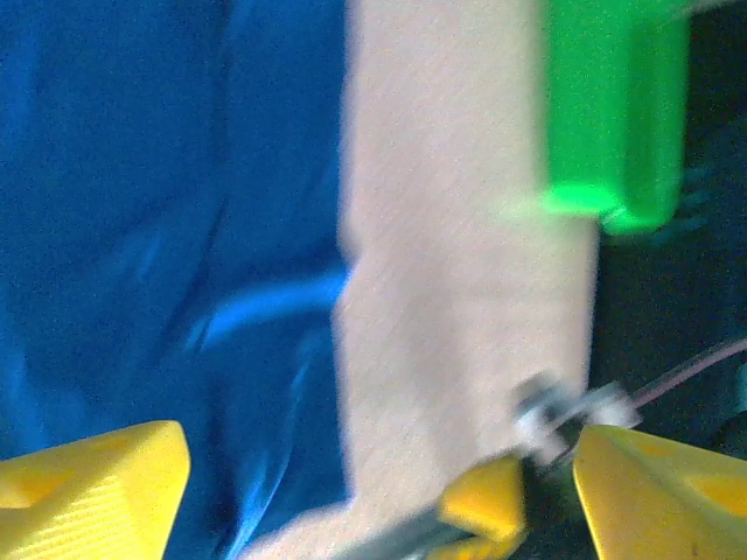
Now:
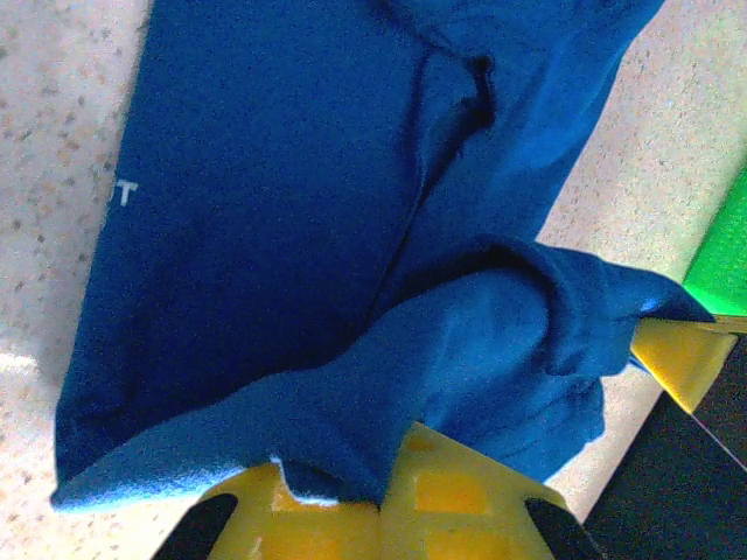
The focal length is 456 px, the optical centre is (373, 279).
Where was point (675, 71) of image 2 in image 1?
[418, 31]
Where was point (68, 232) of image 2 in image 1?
out of view
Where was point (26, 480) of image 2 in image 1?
out of view
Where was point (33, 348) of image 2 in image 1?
out of view
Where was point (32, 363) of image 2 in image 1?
out of view
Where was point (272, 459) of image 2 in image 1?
on the gripper
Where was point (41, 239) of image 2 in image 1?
out of view
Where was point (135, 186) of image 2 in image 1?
out of view
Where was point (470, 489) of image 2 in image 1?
on the gripper
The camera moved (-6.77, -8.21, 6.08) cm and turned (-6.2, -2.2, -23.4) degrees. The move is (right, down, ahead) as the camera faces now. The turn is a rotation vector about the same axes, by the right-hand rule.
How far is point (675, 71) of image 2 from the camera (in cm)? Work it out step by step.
In image 1: (418, 31)
Lens distortion: small
Corrected for the turn = (418, 31) rotated by (6.2, 2.2, 23.4) degrees = (551, 8)
Parallax in x = 551 - 675 = -124 px
Pixels from centre = 551 - 373 = 178 px
Depth = (focal length * move right - pixels from centre * move ahead) / parallax = (456 * (-6.77) - 178 * 6.08) / (-124) = (-3087.12 - 1082.24) / (-124) = -4169.36 / (-124) = 33.6 cm
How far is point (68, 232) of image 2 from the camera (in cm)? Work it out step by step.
In image 1: out of view, so can't triangulate
Depth ≈ 14.6 cm
